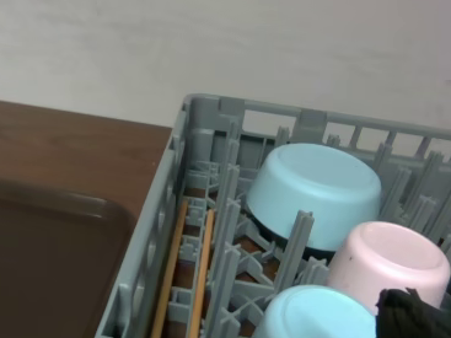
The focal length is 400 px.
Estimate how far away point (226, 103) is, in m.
0.470
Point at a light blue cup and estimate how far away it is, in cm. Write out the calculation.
Location: (313, 178)
Edge pixels: (259, 174), (376, 218)
Size in the image = √((376 - 259)² + (218 - 174)²) = 125 px
Physical size ≈ 10.0 cm
Depth = focal length · physical size / size in the image = 400 · 10.0 / 125 = 32.0 cm
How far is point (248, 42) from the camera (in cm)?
54.8
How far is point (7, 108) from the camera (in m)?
0.624
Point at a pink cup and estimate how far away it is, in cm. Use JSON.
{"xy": [387, 258], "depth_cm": 22.3}
